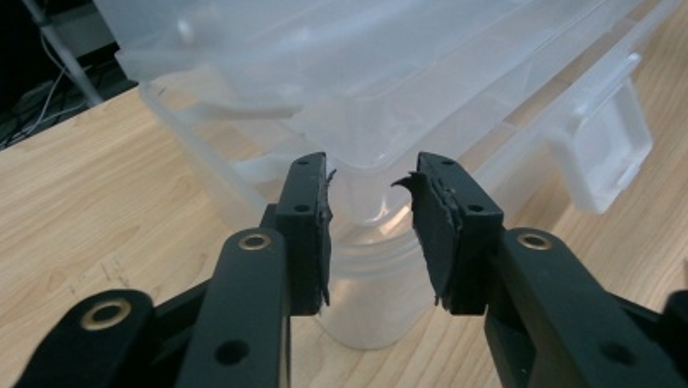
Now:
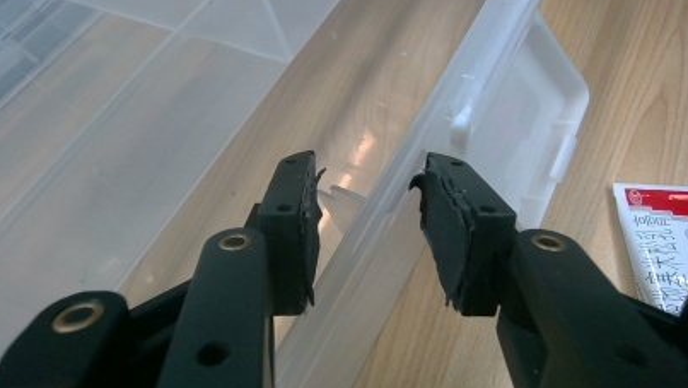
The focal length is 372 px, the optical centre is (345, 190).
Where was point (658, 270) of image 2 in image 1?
out of view
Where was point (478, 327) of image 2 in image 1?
hidden
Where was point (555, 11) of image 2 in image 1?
[651, 124]
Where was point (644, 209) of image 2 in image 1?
out of view
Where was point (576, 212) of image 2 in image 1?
[654, 270]
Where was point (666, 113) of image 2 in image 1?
out of view
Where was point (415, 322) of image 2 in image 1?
hidden
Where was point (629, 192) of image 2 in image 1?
out of view
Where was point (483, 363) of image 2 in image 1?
hidden
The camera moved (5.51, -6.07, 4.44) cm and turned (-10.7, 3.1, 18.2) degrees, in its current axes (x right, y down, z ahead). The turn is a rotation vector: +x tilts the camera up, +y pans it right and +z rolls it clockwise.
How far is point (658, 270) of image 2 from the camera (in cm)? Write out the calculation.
Same point in image 1: out of view, so can't triangulate
Estimated depth: about 14.9 cm
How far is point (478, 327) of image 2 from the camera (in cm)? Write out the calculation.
Same point in image 1: hidden, so can't triangulate
Estimated depth: about 16.3 cm
